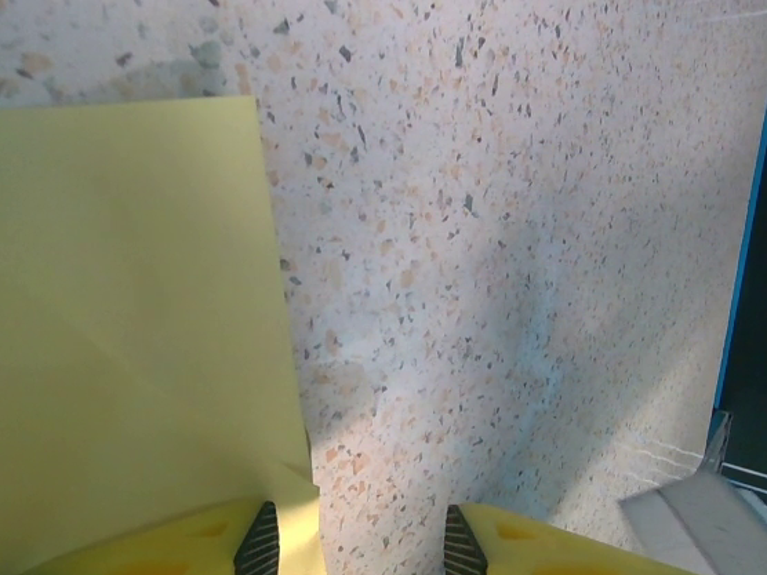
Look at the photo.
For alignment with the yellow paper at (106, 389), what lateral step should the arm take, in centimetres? 3.4 cm to the left, more or less.
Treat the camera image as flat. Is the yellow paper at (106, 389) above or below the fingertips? The yellow paper at (106, 389) appears above the fingertips in the camera image.
